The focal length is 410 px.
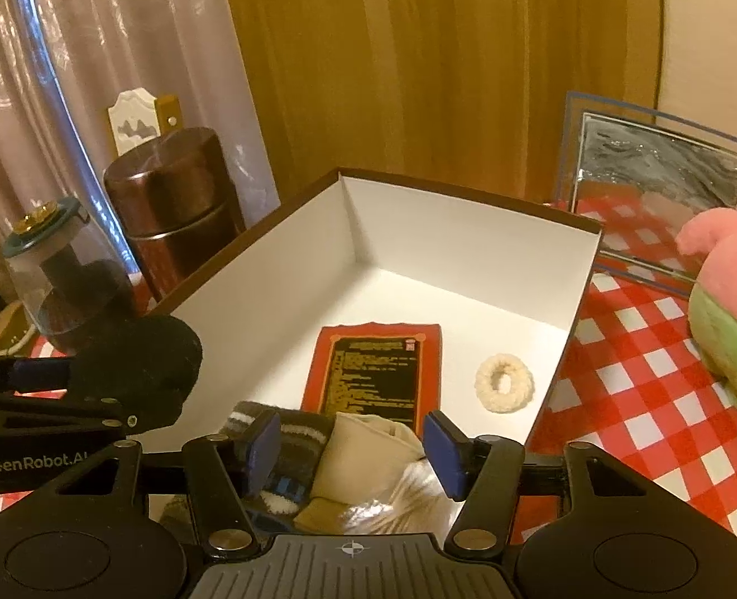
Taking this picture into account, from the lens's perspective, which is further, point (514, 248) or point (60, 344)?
point (60, 344)

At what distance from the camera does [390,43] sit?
0.36 m

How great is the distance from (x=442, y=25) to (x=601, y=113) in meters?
0.18

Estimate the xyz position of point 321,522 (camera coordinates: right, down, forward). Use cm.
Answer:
(-2.9, 14.1, 23.7)

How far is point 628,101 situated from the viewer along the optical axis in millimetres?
408

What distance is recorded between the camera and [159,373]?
0.17 meters

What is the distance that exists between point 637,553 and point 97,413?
0.17 m

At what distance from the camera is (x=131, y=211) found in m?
0.29

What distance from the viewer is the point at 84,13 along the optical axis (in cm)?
83.5

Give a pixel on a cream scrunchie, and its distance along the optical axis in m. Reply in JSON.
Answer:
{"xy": [503, 382], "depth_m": 0.311}

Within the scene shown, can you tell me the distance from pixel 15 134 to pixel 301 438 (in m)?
1.55

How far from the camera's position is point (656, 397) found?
0.28m

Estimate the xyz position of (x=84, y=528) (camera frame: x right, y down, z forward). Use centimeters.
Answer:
(-4.5, 3.6, 4.8)

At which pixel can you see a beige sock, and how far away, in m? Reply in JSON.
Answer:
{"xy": [369, 452], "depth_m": 0.266}

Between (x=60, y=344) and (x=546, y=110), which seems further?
(x=546, y=110)

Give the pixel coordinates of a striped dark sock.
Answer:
(291, 446)

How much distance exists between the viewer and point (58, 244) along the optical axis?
318mm

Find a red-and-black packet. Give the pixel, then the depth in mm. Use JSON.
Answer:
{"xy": [380, 374], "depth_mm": 333}

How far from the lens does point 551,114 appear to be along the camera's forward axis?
42.2cm

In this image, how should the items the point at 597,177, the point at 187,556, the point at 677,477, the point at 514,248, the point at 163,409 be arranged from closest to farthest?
the point at 187,556 < the point at 163,409 < the point at 677,477 < the point at 514,248 < the point at 597,177

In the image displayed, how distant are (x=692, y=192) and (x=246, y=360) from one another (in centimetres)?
44.6
